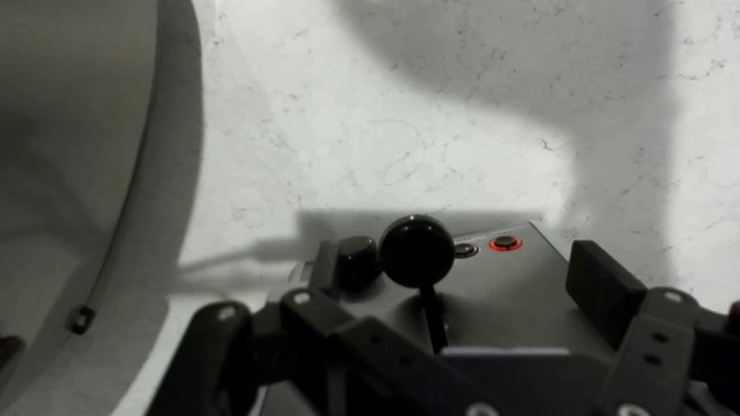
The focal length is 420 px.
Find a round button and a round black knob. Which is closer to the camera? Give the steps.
Round button: at (504, 243), depth ≈ 21.6 cm
Round black knob: at (417, 244), depth ≈ 16.7 cm
Compare the depths: 16.7 < 21.6
Closer: round black knob
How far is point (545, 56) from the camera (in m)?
0.230
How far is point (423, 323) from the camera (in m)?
0.172
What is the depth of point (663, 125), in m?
0.245
